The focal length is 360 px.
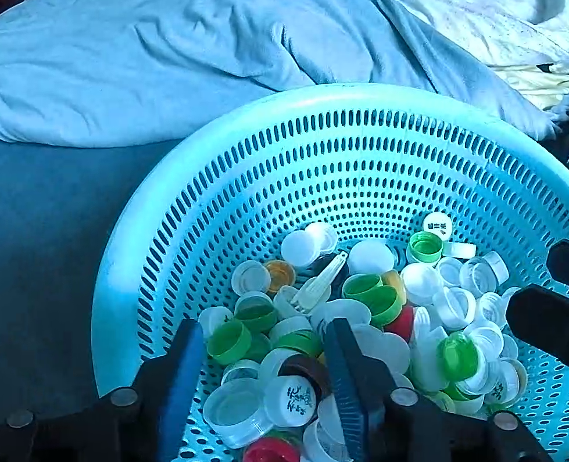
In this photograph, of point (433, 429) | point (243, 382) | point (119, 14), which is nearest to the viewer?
point (433, 429)

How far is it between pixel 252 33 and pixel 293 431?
422 mm

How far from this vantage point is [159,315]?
0.196 metres

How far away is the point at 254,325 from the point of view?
240mm

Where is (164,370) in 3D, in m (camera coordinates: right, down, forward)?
(-0.032, 0.038, 0.087)

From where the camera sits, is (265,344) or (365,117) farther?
(365,117)

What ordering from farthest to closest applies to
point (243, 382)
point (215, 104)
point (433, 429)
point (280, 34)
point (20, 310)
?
point (215, 104)
point (280, 34)
point (20, 310)
point (243, 382)
point (433, 429)

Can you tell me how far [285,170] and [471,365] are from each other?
0.686 ft

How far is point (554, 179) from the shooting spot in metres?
0.229

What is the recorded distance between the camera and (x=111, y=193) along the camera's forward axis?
14.83 inches

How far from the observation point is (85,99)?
0.432m

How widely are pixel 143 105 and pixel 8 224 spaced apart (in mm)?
235

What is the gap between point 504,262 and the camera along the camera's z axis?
0.282 m

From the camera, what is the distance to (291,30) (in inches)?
15.13

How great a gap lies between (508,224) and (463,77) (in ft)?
0.709

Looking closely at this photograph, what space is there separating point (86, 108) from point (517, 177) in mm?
523

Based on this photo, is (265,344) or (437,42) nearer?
(265,344)

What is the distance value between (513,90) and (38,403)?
0.617 meters

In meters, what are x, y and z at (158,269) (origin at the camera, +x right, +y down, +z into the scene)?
(-0.077, 0.023, 0.208)

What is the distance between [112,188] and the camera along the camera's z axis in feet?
1.258

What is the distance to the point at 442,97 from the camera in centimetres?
27.6

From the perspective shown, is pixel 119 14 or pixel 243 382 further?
pixel 119 14

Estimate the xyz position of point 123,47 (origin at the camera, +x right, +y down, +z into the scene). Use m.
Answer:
(-0.249, -0.293, 0.470)
